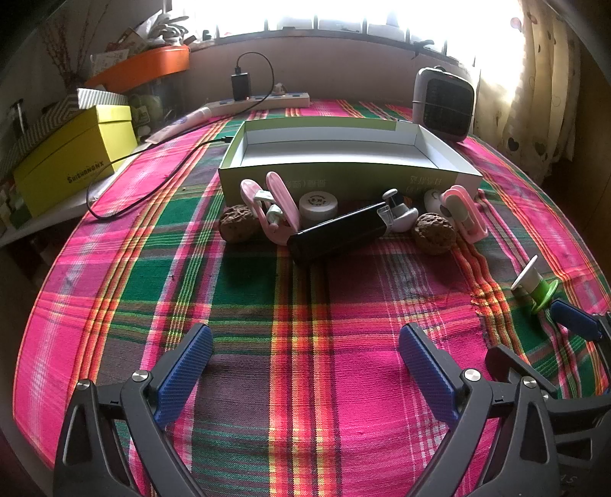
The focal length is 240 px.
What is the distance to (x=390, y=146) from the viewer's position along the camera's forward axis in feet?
0.92

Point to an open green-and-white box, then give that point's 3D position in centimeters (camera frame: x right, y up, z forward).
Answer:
(344, 168), at (2.9, 6.9, 16.7)

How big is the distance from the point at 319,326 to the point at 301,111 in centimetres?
44.9

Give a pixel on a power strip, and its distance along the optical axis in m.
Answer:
[290,101], 0.430 m

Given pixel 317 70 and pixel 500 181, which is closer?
pixel 500 181

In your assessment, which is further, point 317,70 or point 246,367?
point 317,70

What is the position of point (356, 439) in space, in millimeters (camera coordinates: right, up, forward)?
(22, -79, 80)

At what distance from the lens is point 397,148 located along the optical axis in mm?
277

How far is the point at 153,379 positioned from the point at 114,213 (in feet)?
0.75

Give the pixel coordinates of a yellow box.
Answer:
(73, 161)

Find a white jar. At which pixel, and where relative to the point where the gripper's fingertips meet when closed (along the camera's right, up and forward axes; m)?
(318, 205), offset (0.009, 0.071, 0.027)

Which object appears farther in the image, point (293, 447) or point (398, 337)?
point (398, 337)

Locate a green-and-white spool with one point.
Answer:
(535, 291)

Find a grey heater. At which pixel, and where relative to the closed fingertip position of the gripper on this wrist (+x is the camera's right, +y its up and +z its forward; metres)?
[445,101], offset (0.244, 0.310, 0.157)

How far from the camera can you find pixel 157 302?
0.13 metres

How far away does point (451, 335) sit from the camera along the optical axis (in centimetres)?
11.1

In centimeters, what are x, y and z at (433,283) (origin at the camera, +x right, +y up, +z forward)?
(8.2, -1.5, 13.6)

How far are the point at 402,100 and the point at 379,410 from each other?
774mm

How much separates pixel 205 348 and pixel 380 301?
0.319 feet

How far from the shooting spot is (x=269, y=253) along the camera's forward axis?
154mm

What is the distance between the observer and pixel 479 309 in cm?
12.0

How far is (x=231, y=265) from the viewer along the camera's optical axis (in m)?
0.15

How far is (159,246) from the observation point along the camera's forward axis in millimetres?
161
